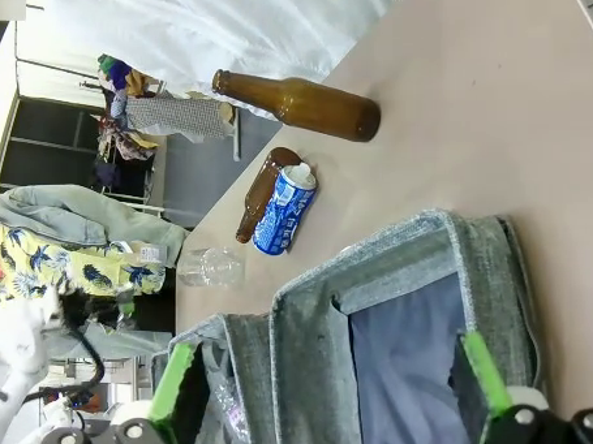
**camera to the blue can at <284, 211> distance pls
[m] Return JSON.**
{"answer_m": 0.640}

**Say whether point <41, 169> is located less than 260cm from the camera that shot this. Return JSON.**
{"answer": false}

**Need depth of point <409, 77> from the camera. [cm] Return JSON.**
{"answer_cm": 48.7}

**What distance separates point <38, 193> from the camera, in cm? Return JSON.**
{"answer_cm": 128.4}

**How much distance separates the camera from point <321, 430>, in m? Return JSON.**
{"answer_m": 0.493}

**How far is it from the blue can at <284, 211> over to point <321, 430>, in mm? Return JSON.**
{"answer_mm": 292}

